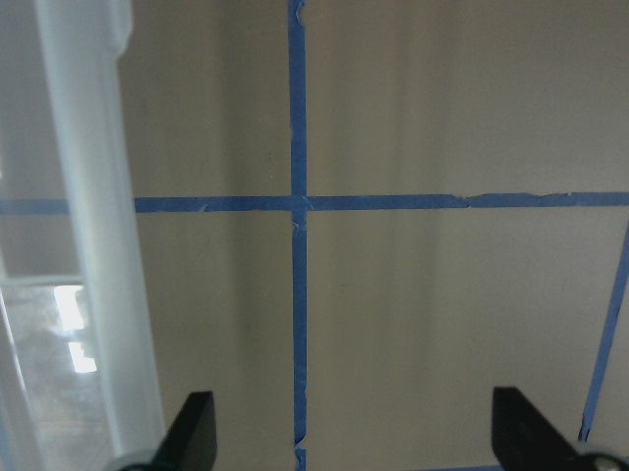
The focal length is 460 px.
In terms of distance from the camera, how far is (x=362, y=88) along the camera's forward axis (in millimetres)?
283

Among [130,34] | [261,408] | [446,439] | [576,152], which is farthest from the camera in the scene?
[446,439]

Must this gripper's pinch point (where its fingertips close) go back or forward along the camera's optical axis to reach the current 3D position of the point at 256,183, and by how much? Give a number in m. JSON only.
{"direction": "forward", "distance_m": 0.137}

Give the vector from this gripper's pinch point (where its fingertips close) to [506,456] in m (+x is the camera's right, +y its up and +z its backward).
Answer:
(0.043, -0.007, 0.028)

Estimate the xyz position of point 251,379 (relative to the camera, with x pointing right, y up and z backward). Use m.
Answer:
(-0.049, -0.109, -0.345)

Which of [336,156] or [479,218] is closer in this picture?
[336,156]

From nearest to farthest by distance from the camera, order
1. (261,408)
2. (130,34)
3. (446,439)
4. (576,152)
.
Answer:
(130,34) → (576,152) → (261,408) → (446,439)

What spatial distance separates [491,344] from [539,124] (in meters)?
0.166

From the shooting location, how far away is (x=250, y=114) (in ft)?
0.928

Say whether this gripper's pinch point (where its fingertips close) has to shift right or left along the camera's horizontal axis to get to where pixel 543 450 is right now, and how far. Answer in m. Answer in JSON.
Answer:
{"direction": "right", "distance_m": 0.044}

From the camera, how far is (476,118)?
293mm

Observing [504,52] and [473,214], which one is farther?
[473,214]

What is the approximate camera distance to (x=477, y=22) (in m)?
0.275

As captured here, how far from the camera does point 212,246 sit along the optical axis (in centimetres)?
30.9

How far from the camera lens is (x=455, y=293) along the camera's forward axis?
13.14 inches

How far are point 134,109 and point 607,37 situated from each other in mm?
296

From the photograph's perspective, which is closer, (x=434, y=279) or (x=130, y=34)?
(x=130, y=34)

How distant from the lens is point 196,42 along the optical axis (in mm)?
268

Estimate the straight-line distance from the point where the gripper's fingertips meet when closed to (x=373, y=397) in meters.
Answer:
0.213

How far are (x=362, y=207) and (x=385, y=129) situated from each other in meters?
0.053

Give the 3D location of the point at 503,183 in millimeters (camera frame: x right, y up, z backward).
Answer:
(126, 35, -309)

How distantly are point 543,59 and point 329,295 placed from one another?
0.678 ft

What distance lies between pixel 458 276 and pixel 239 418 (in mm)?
200

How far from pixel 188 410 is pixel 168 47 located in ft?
0.710

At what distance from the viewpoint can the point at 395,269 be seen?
32.4cm

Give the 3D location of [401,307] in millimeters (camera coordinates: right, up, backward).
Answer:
(62, -53, -334)

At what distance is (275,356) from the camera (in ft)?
1.116
